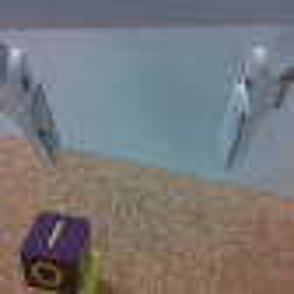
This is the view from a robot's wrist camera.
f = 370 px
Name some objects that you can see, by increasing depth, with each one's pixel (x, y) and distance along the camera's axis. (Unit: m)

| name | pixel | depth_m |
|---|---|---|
| purple cube | [57, 250] | 0.221 |
| yellow-green block | [89, 285] | 0.244 |

